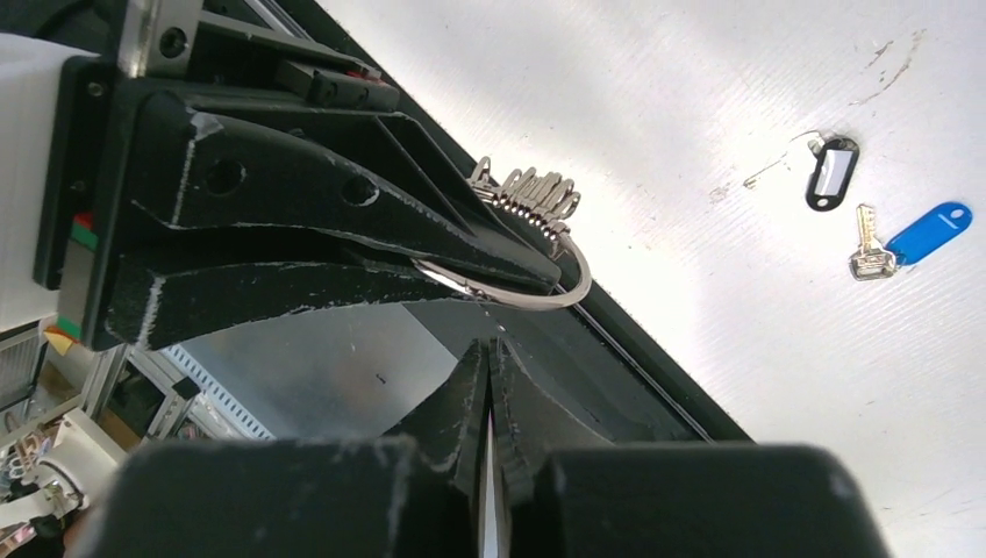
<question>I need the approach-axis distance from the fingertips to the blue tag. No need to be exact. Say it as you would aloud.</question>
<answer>Fifteen centimetres.</answer>
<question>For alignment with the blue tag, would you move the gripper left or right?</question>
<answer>Right.</answer>
